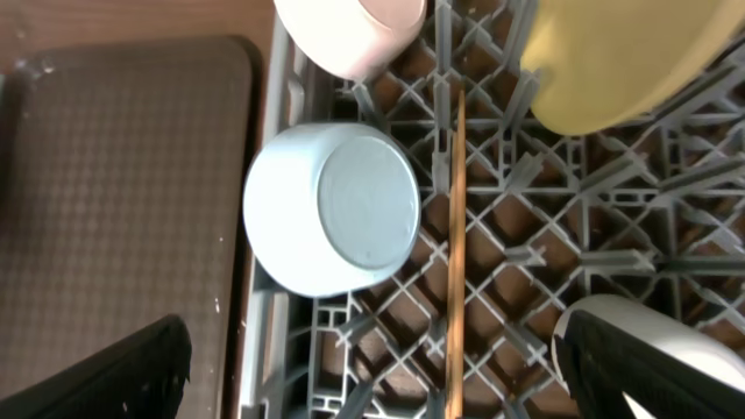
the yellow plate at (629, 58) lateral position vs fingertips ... Right 134 mm.
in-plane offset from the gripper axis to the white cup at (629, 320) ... Right 142 mm; down 70 mm.
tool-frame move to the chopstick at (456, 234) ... Right 63 mm; down 62 mm; forward 173 mm.
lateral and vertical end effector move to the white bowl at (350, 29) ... Left 13 mm; up 75 mm.
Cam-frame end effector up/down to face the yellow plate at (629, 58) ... Up.
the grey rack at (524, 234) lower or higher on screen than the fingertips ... Higher.
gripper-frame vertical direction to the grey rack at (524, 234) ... Down.
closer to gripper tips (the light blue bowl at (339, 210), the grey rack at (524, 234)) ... The light blue bowl.
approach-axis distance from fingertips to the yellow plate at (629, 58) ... 138 mm.
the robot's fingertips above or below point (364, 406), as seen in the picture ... Above.
